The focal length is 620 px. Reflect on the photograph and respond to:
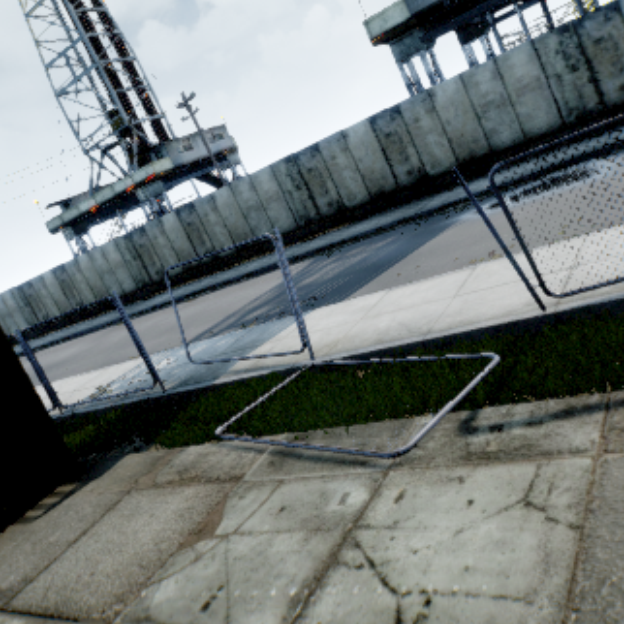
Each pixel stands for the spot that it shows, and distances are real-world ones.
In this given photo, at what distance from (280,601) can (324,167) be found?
20.5 metres

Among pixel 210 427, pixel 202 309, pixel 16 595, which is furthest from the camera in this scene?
pixel 202 309

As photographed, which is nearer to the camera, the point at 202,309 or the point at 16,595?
the point at 16,595

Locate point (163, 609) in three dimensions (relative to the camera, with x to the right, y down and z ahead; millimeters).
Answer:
(-1266, 2504, 5541)

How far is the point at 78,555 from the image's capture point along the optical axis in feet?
23.9

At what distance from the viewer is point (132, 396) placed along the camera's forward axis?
1326 cm

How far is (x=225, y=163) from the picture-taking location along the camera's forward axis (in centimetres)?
4737

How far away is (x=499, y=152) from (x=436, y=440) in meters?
16.5

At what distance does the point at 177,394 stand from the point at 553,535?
879 centimetres

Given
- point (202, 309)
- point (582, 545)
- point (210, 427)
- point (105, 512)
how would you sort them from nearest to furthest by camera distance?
1. point (582, 545)
2. point (105, 512)
3. point (210, 427)
4. point (202, 309)

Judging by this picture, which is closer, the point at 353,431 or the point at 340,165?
the point at 353,431

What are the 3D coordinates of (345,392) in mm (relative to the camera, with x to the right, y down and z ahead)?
(442, 1021, 8283)

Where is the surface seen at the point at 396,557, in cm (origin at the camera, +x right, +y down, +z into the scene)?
(63, 180, 481)

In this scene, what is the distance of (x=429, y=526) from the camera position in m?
4.97

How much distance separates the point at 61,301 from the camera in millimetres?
36100

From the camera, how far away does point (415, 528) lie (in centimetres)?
503

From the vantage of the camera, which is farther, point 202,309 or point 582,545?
point 202,309

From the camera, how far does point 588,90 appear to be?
1824 cm

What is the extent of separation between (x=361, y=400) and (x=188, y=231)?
22.5 m

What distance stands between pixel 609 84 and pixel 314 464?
54.1 ft

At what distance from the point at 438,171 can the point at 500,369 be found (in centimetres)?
1587

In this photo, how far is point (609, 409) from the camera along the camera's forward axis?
531 cm

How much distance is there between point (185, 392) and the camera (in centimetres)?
1189
